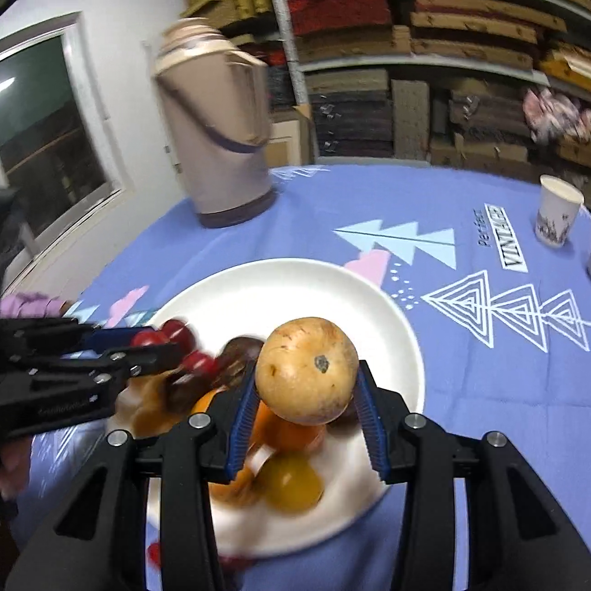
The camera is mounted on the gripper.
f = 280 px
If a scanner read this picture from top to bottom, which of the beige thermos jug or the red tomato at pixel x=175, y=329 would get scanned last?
the red tomato

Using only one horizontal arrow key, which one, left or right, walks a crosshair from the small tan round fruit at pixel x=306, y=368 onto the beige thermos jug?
left

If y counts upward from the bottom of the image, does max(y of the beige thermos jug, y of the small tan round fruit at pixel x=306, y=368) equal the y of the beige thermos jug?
yes

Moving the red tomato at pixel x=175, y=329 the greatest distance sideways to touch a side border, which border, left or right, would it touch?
right

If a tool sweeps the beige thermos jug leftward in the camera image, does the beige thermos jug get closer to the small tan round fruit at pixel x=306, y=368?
no

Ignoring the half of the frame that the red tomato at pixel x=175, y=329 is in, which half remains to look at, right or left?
right

